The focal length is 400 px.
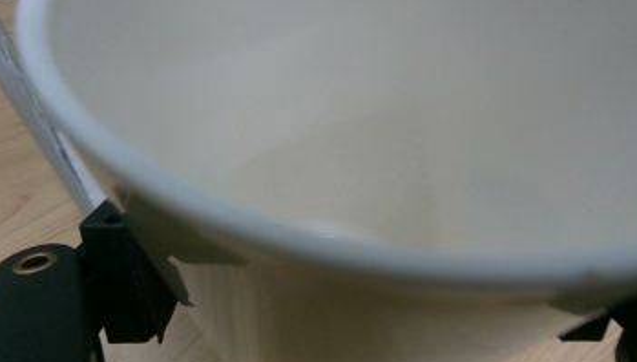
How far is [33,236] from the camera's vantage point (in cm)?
18.4

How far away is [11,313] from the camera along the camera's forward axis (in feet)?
0.18

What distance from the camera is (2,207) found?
194 mm

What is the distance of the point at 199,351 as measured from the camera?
6.16 inches

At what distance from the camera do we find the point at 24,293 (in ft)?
0.19

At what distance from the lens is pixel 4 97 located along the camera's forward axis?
246 millimetres

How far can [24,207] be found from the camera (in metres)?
0.20

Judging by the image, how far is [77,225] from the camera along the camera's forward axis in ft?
0.62

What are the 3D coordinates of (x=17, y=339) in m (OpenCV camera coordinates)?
(-0.040, 0.021, 0.051)

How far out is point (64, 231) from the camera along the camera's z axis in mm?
187
